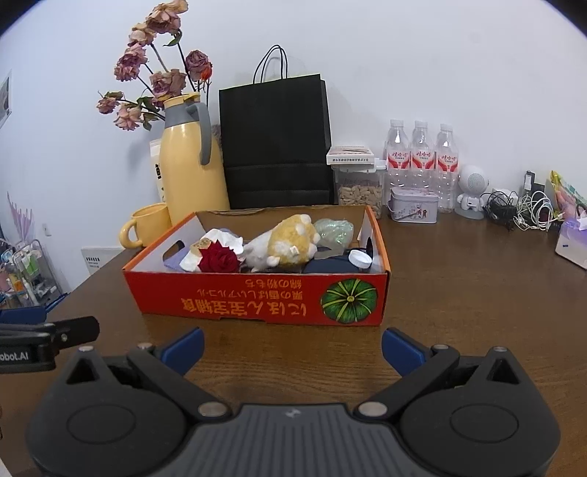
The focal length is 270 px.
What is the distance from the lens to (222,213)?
499 millimetres

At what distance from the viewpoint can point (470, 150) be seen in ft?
1.839

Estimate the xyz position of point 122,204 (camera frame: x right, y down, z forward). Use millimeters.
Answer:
(-672, -235, 895)

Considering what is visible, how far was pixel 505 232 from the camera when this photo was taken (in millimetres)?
495

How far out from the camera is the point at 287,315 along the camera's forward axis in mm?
302

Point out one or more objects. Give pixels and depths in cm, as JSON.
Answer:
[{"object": "white cap", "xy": [360, 258], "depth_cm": 33.9}, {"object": "tin", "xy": [412, 205], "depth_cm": 54.6}, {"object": "red cardboard box", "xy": [256, 297], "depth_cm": 29.4}]

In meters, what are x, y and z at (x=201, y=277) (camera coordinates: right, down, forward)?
(-0.103, 0.015, 0.290)

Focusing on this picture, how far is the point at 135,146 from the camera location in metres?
0.763

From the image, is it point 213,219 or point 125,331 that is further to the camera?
point 213,219

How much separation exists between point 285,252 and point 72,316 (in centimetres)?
38.4

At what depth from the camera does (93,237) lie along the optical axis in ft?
3.359

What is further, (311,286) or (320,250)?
(320,250)

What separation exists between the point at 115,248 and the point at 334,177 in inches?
38.58

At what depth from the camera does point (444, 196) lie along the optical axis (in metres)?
0.596

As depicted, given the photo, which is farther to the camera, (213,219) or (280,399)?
(213,219)

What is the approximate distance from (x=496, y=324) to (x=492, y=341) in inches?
1.35

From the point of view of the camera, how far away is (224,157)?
2.030 feet

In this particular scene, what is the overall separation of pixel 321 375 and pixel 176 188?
46.3cm
